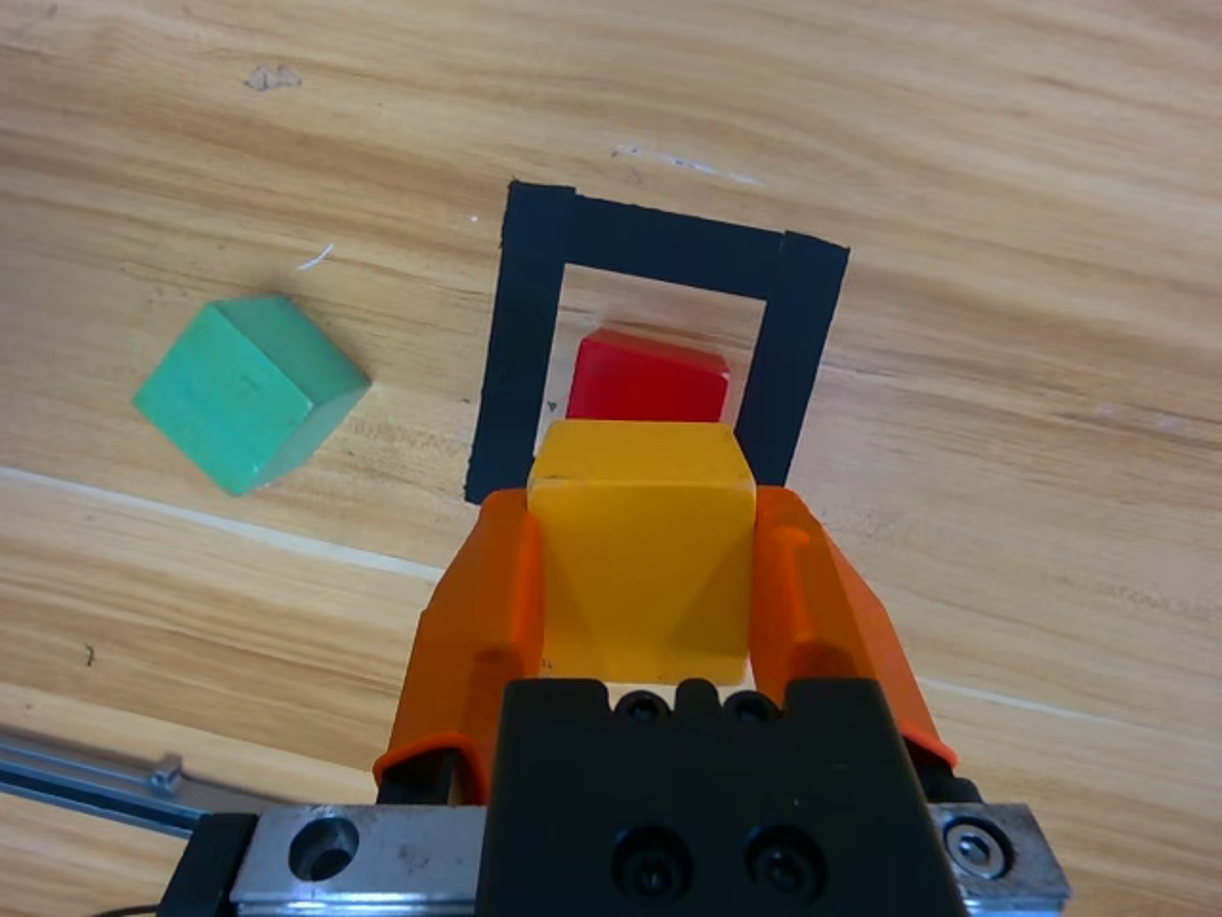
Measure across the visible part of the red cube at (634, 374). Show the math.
Physical size ≈ 4.0 cm
Edges: (573, 373), (727, 378)
Size in pixels = √((727 - 573)² + (378 - 373)²) = 154 px
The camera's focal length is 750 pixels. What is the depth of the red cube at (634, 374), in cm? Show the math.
Depth = focal length · physical size / size in pixels = 750 · 4.0 / 154 = 19.5 cm
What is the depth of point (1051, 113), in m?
0.203
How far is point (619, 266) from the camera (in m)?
0.227
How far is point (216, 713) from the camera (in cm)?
28.9
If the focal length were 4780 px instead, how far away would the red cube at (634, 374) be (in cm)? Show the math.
Depth = focal length · physical size / size in pixels = 4780 · 4.0 / 154 = 124.2 cm
